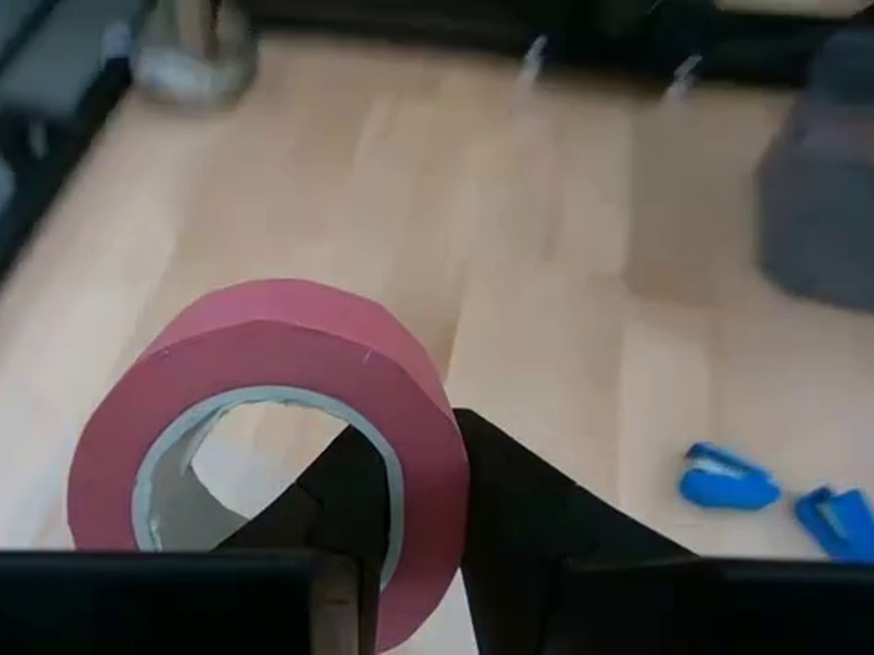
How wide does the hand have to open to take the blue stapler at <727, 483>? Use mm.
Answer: Probably around 25 millimetres.
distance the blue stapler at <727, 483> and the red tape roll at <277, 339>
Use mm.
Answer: Straight line: 281 millimetres.
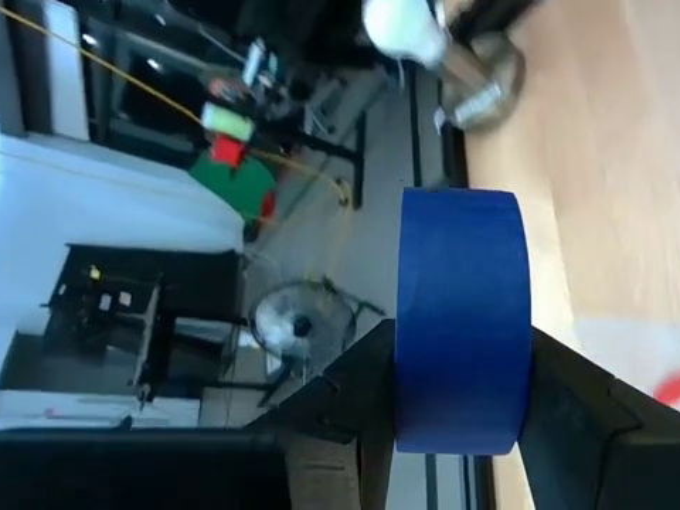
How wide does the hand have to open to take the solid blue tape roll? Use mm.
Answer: Probably around 24 millimetres.
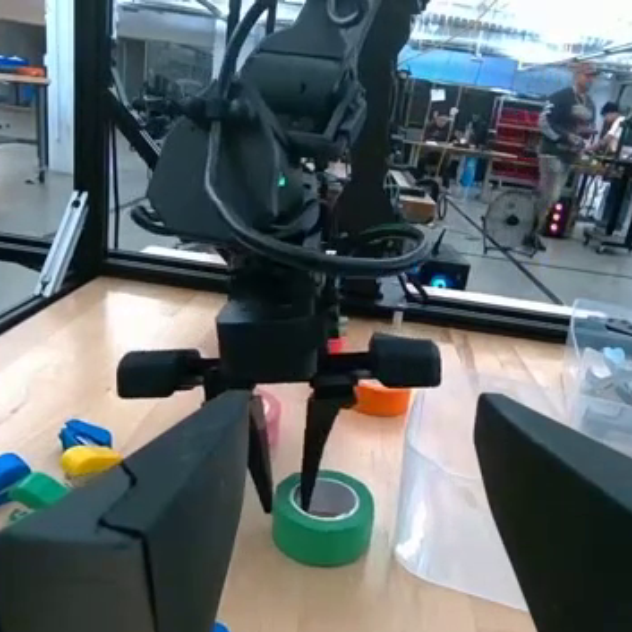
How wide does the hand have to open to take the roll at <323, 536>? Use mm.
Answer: Probably around 59 millimetres.
